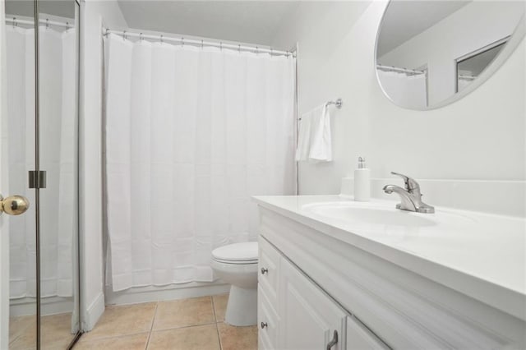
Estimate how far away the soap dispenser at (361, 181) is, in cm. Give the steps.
Endpoints: (361, 157), (361, 201)
Physical size ≈ 19.1 cm
Apparent size = 201 - 157 = 44 px
Focal length ≈ 260 px
Depth = focal length * physical size / apparent size = 260 * 19.1 / 44 = 112.9 cm
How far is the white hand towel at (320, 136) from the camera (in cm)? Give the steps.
Endpoints: (325, 104), (324, 161)
Physical size ≈ 33.4 cm
Apparent size = sqrt((325 - 324)^2 + (161 - 104)^2) = 57 px
Depth = focal length * physical size / apparent size = 260 * 33.4 / 57 = 152.4 cm
